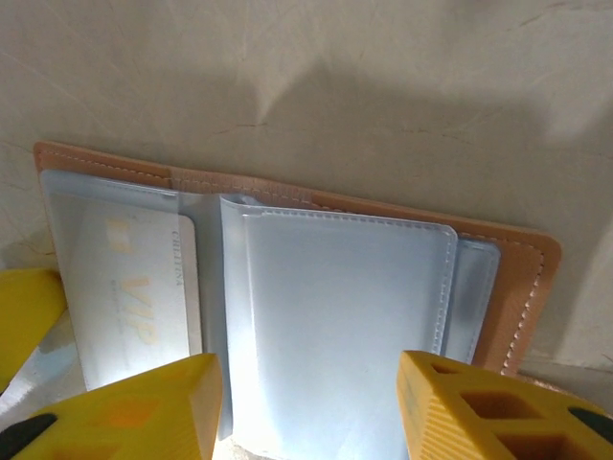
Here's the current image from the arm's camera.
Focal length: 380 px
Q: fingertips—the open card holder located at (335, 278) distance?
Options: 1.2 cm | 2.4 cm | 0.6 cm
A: 2.4 cm
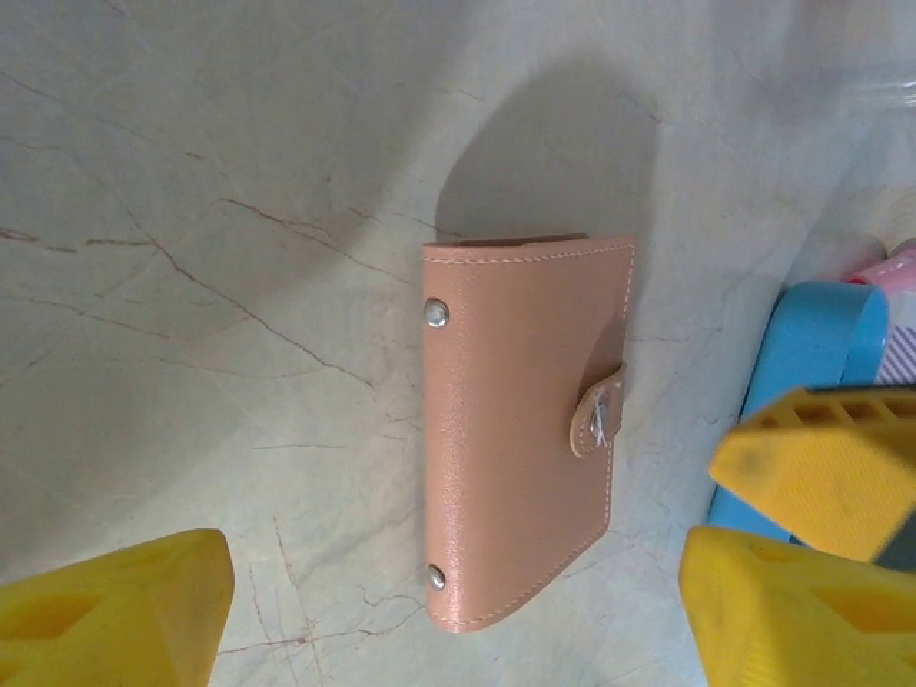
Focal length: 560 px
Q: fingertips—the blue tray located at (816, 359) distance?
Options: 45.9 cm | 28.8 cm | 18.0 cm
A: 28.8 cm
